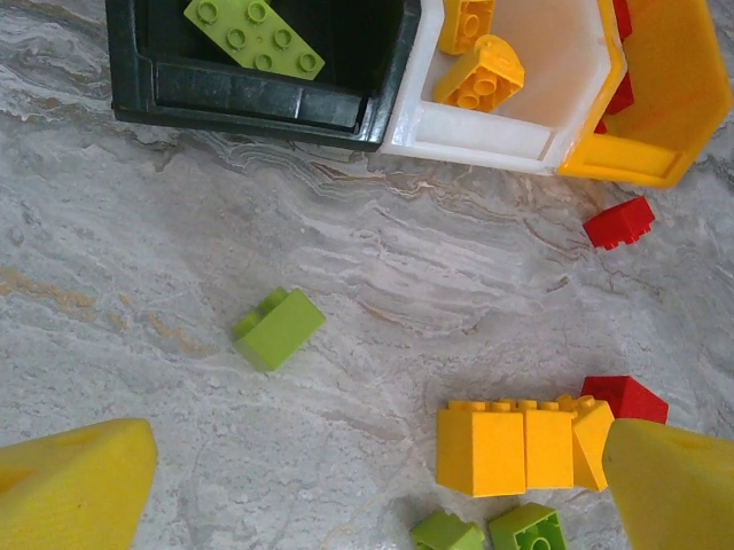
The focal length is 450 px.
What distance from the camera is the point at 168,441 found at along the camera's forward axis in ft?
0.617

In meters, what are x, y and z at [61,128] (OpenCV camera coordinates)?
(-0.137, -0.065, 0.196)

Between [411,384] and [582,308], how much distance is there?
14.4 cm

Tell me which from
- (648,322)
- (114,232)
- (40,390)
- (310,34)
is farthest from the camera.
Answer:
(648,322)

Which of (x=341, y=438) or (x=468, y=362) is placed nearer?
(x=341, y=438)

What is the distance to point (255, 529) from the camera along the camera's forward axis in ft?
0.639

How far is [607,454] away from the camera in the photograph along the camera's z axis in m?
0.093

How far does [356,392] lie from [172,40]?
0.199 metres

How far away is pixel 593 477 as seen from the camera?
0.788ft

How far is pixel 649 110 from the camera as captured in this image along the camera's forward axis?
33.8 centimetres

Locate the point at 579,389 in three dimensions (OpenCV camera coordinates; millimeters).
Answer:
(135, 74, 291)

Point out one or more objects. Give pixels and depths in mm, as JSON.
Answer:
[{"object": "counter", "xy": [137, 252], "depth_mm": 199}, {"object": "stray red brick", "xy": [619, 220], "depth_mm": 299}, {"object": "lone lime brick", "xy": [278, 329], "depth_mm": 186}, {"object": "red end brick", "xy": [624, 394], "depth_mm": 263}]

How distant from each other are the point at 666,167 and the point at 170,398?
1.146ft

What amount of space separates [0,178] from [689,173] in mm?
491

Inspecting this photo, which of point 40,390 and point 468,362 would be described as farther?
point 468,362

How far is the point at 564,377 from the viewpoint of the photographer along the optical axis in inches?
11.30

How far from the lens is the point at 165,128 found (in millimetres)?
216

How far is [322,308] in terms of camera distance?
23.0 centimetres
